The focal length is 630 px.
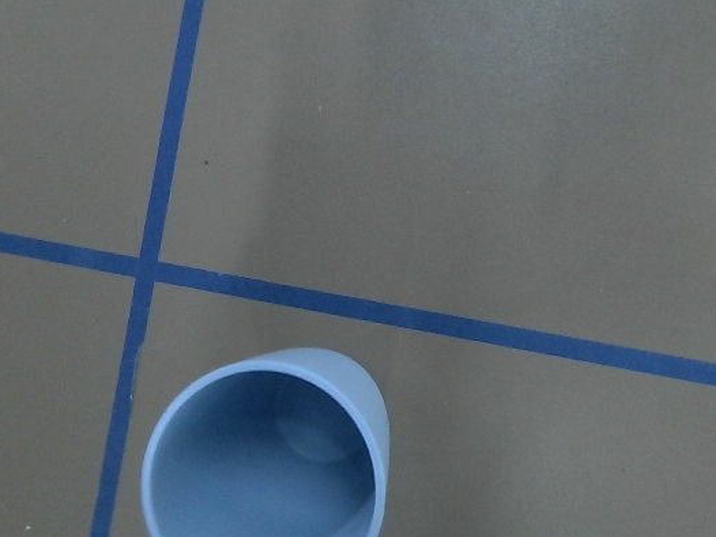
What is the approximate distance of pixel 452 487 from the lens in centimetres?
29.9

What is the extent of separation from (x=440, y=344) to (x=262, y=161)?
0.405 ft

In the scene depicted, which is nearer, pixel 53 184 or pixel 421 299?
pixel 421 299

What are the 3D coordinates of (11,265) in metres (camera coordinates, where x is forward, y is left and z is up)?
(0.326, 0.176, 0.002)

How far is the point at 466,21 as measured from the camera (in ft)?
0.96

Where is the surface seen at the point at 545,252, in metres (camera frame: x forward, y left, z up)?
(0.291, -0.088, 0.007)

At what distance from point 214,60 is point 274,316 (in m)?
0.13

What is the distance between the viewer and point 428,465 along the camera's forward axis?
30.0cm

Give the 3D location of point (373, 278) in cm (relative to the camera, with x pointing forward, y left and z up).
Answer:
(30.2, -0.8, -0.5)

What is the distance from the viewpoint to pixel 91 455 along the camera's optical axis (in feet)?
1.06

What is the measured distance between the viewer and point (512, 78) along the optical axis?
0.29 m

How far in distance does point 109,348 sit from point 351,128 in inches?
6.40

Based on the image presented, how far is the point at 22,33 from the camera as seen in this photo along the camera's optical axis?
12.72 inches

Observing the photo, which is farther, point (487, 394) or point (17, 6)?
point (17, 6)

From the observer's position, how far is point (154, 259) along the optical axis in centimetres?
31.6

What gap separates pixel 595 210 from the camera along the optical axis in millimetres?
287

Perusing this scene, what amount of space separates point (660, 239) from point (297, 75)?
0.19 metres

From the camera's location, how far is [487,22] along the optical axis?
292mm

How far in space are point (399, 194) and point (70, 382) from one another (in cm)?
19.0

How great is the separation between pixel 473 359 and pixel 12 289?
9.20 inches

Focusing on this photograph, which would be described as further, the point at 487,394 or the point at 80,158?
the point at 80,158
